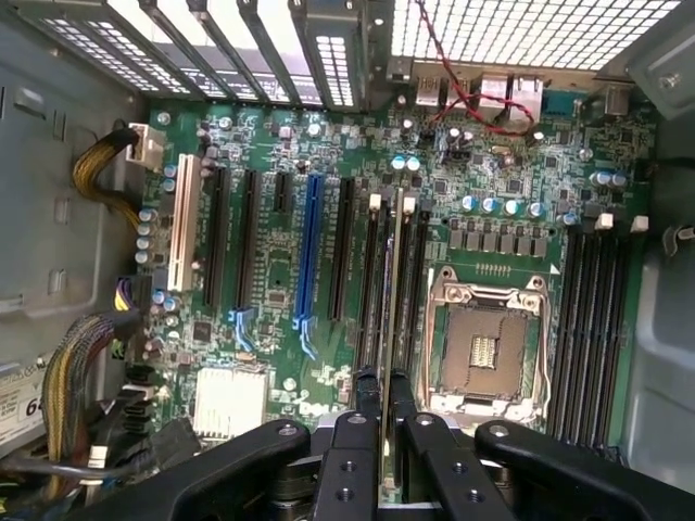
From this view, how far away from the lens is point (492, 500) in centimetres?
7.4

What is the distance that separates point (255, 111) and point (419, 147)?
109mm

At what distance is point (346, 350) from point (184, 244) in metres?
0.122

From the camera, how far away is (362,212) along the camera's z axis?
27.3 centimetres

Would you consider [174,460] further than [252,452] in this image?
Yes

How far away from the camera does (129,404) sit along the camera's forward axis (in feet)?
0.882

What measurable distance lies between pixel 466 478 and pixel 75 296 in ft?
0.785

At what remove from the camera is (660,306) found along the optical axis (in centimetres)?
25.0

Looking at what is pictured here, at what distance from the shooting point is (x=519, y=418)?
266mm

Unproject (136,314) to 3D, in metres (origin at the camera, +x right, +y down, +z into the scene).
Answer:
(-0.112, 0.026, 0.227)

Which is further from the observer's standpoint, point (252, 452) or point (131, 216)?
point (131, 216)

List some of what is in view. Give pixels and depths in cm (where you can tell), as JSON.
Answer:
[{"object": "motherboard", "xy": [283, 163], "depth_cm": 27.7}, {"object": "empty processor socket", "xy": [482, 348], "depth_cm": 26.9}, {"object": "ram", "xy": [390, 283]}]

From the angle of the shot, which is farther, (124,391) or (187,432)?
(124,391)

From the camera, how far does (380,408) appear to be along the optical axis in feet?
0.440

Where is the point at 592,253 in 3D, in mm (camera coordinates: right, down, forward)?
(152, -7, 262)

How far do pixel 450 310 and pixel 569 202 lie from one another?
10.0cm

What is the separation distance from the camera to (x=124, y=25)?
18.5cm

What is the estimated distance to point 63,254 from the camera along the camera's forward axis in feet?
0.747
